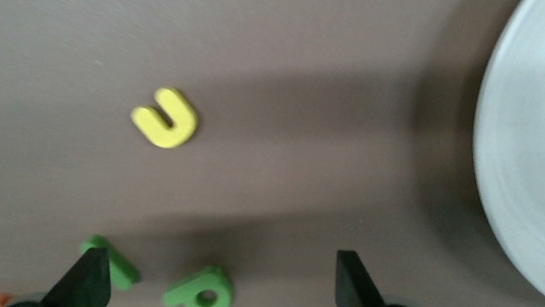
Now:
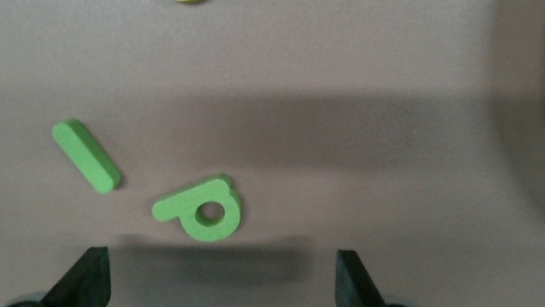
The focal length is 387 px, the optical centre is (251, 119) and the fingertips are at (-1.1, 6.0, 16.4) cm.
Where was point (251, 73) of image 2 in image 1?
[227, 193]
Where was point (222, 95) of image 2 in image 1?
[207, 210]
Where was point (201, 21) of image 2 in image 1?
[185, 158]
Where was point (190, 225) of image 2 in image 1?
out of view
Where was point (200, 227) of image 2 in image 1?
out of view
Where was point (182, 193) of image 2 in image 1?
[184, 285]
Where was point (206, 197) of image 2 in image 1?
[203, 287]
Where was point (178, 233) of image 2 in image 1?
out of view
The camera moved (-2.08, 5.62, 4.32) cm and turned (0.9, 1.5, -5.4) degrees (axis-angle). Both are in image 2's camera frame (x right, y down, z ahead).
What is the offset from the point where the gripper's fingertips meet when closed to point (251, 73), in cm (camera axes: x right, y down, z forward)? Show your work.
In image 1: (227, 193)
Lens distortion: small
With the camera's turn undone = (227, 193) rotated by (-0.9, -1.5, 5.4) degrees = (210, 196)
Disparity in y = 196 - 73 = 123 px
Pixels from centre = 196 - 119 = 77 px
Depth = (focal length * move down - pixels from centre * move ahead) / disparity = (387 * 5.62 - 77 * 4.32) / 123 = (2174.94 - 332.64) / 123 = 1842.3 / 123 = 15.0 cm
Right of the camera = (x - centre x) * depth / focal length = (251 - 251) * 15.0 / 387 = 0.0 cm
Down from the camera = (y - centre y) * depth / focal length = (73 - 119) * 15.0 / 387 = -1.8 cm
From the fingertips = (right, down, depth) - fingertips = (0.0, -1.8, 15.0) - (-1.1, 6.0, 16.4) = (1.1, -7.8, -1.4) cm
Would closing now pinch that exact spot? no
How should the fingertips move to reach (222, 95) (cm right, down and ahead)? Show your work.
In image 1: (207, 210)
Lens distortion: small
With the camera's turn undone = (207, 210) rotated by (-0.9, -1.5, 5.4) degrees = (188, 212)
Disparity in y = 212 - 95 = 117 px
Pixels from centre = 212 - 119 = 93 px
Depth = (focal length * move down - pixels from centre * move ahead) / disparity = (387 * 5.62 - 93 * 4.32) / 117 = (2174.94 - 401.76) / 117 = 1773.18 / 117 = 15.2 cm
Right of the camera = (x - centre x) * depth / focal length = (222 - 251) * 15.2 / 387 = -1.1 cm
Down from the camera = (y - centre y) * depth / focal length = (95 - 119) * 15.2 / 387 = -0.9 cm
From the fingertips = (right, down, depth) - fingertips = (-1.1, -0.9, 15.2) - (-1.1, 6.0, 16.4) = (0.0, -6.9, -1.2) cm
Would closing now pinch that exact spot? no
